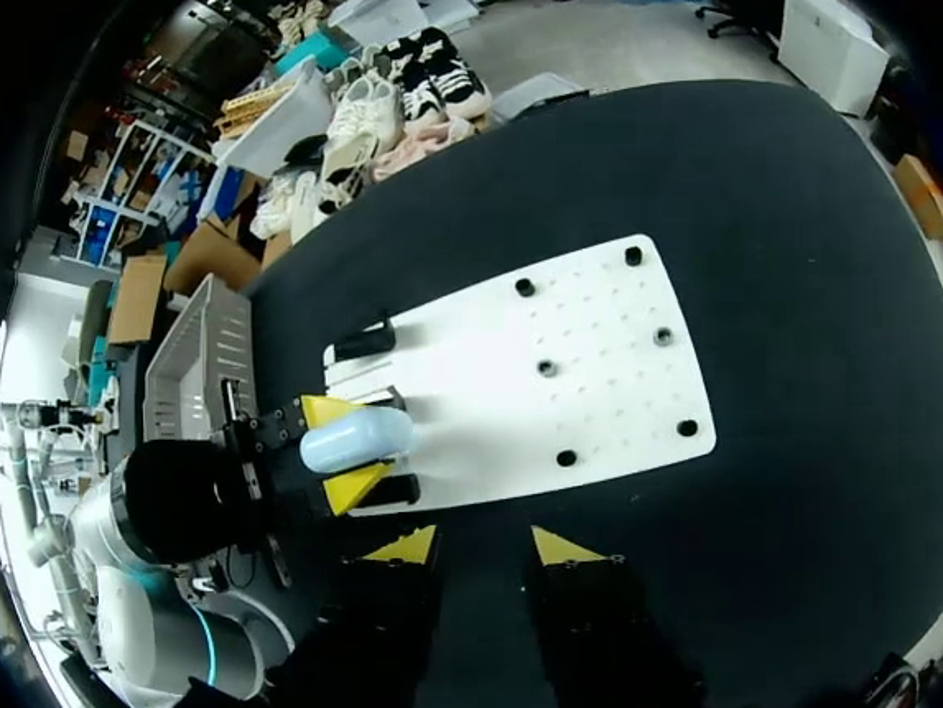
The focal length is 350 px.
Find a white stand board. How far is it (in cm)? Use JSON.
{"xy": [497, 420], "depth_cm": 24.0}
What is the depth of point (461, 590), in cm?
24.9
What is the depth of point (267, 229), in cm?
74.8
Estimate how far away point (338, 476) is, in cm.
15.7
